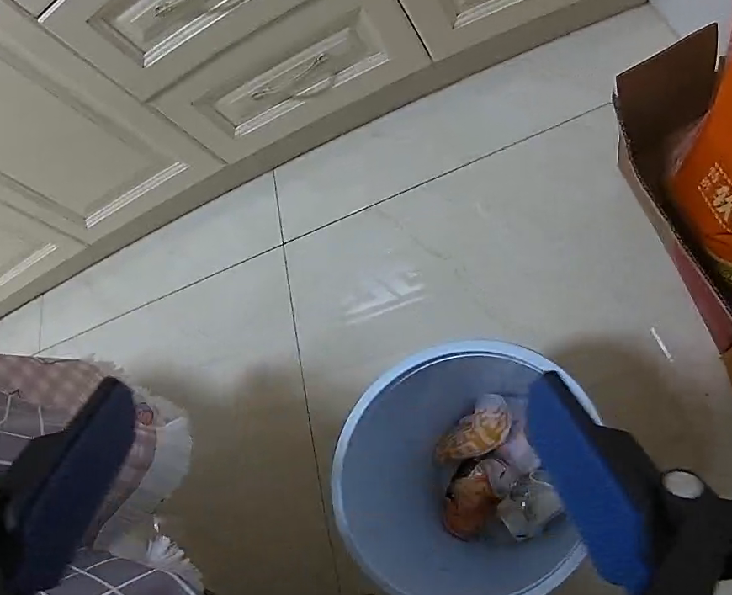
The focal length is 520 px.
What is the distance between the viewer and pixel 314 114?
2.710 feet

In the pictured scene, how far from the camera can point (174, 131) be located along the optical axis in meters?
0.79

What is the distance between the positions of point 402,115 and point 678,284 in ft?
1.77

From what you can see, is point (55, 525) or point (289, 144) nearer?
point (55, 525)

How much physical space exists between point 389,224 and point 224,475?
1.657 feet

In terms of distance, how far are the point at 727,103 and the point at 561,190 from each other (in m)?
0.33

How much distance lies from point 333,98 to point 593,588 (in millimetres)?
826

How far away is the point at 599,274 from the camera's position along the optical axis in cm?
66.5

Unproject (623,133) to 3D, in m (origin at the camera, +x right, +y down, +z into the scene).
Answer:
(0.284, -0.170, 0.496)

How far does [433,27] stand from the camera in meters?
0.70

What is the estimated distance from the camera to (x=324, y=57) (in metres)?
0.71

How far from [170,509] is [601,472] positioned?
929mm

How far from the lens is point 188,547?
813 mm

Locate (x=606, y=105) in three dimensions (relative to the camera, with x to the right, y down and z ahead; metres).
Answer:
(0.385, -0.290, 0.717)

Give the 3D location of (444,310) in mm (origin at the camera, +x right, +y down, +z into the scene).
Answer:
(114, 20, 749)

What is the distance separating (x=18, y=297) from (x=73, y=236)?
1.334 feet

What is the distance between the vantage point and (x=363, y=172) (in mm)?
873

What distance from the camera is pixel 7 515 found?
0.227 feet

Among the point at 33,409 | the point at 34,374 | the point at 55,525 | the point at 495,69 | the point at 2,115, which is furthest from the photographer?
the point at 495,69

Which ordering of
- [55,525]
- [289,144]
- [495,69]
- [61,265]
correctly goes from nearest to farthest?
[55,525] → [495,69] → [289,144] → [61,265]

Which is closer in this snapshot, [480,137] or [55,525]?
[55,525]

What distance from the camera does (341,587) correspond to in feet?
2.25

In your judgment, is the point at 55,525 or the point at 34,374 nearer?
the point at 55,525
